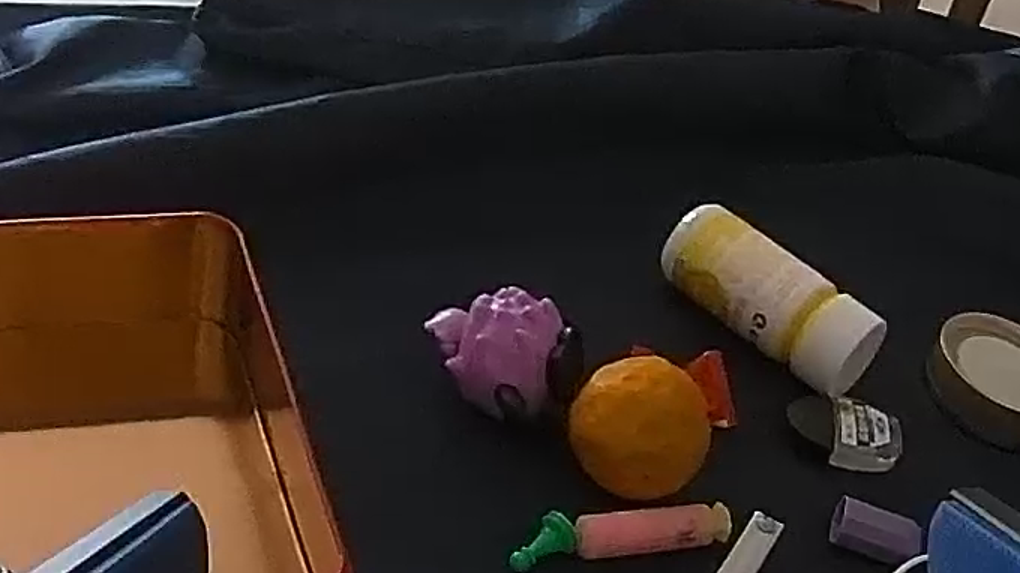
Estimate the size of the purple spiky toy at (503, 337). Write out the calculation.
True size: about 5.4 cm
Endpoints: (481, 295), (544, 416)
Size in the image = sqrt((544 - 481)^2 + (416 - 295)^2) = 136 px
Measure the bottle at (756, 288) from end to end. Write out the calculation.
True size: about 11.3 cm
Endpoints: (673, 230), (867, 366)
Size in the image = sqrt((867 - 673)^2 + (366 - 230)^2) = 237 px
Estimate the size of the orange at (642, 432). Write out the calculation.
True size: about 5.4 cm
Endpoints: (604, 368), (677, 490)
Size in the image = sqrt((677 - 604)^2 + (490 - 368)^2) = 142 px
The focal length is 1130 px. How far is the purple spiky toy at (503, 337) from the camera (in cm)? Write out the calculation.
Distance = focal length * true size / size in the image = 1130 * 5.4 / 136 = 44.9 cm
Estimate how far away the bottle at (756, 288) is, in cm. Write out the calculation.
Distance = focal length * true size / size in the image = 1130 * 11.3 / 237 = 53.9 cm
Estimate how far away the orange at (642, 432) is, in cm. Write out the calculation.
Distance = focal length * true size / size in the image = 1130 * 5.4 / 142 = 43.0 cm
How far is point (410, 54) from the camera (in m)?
0.633
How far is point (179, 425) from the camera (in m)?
0.418
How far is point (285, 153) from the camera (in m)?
0.522
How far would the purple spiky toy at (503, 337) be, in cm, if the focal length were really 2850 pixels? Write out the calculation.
Distance = focal length * true size / size in the image = 2850 * 5.4 / 136 = 113.2 cm
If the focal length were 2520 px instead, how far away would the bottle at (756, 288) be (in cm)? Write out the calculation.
Distance = focal length * true size / size in the image = 2520 * 11.3 / 237 = 120.2 cm
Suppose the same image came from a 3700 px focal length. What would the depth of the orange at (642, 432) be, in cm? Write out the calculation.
Distance = focal length * true size / size in the image = 3700 * 5.4 / 142 = 140.7 cm
